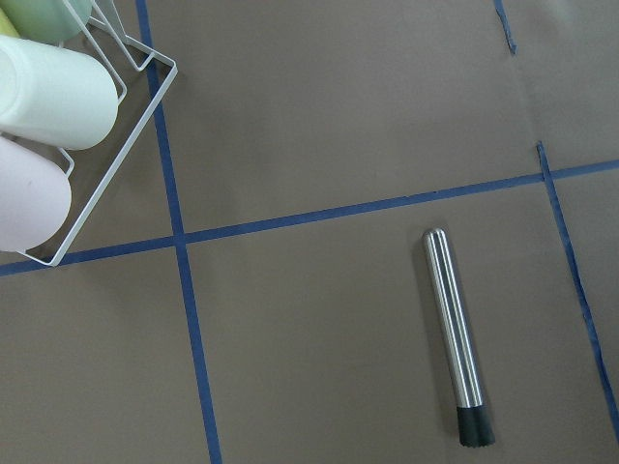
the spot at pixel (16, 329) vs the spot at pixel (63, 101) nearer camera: the spot at pixel (63, 101)
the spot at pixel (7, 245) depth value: 0.312 m
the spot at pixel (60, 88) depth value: 0.295 m
